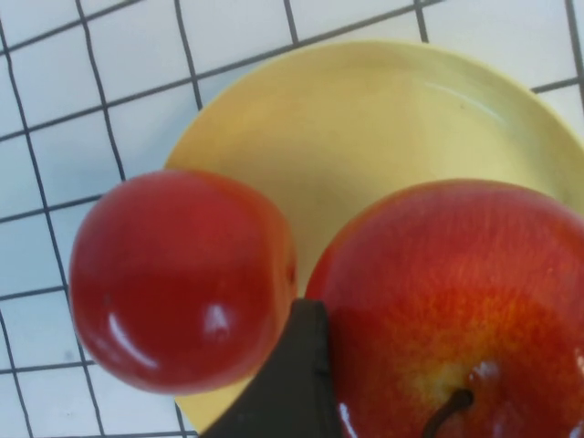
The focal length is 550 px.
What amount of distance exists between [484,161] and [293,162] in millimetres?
73

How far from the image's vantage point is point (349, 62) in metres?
0.20

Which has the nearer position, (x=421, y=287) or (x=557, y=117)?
(x=421, y=287)

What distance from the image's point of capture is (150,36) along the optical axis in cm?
24.9

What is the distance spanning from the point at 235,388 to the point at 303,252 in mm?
68

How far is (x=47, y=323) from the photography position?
0.29 m

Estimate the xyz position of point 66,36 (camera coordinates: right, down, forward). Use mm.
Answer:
(-105, -92, 264)

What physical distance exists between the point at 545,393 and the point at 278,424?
4.5 cm

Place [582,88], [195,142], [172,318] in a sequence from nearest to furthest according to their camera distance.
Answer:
[172,318], [582,88], [195,142]

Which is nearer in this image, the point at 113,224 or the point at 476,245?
the point at 476,245

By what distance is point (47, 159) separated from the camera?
27.6cm

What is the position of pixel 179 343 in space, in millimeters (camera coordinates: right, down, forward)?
(-33, 34, 167)

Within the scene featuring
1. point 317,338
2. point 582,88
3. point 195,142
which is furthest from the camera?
point 195,142

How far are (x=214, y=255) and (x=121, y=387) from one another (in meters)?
0.15

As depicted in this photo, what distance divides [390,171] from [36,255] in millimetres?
186

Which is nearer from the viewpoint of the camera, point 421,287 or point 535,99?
point 421,287

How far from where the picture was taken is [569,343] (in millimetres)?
86

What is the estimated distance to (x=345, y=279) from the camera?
102mm

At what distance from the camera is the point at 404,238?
0.323 ft

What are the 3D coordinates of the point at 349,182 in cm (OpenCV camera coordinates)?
(2.4, -2.0, 22.1)

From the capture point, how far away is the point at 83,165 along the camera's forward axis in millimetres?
269

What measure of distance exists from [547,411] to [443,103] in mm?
140

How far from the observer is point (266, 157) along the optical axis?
22.9 cm
